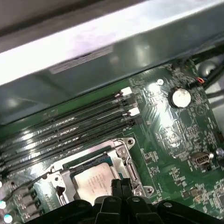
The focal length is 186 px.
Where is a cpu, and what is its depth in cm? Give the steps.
Location: (93, 179)
Opposite edges: (77, 193), (113, 175)
Span in pixels = sqrt((113 - 77)^2 + (193 - 175)^2) = 40 px
Physical span: about 4.0 cm
Distance = focal length * physical span / span in pixels = 186 * 4.0 / 40 = 18.6 cm
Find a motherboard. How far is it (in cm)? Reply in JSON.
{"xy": [170, 154], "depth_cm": 19.8}
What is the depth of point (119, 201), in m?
0.105
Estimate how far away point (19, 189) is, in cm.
18.1
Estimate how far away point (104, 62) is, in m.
0.105
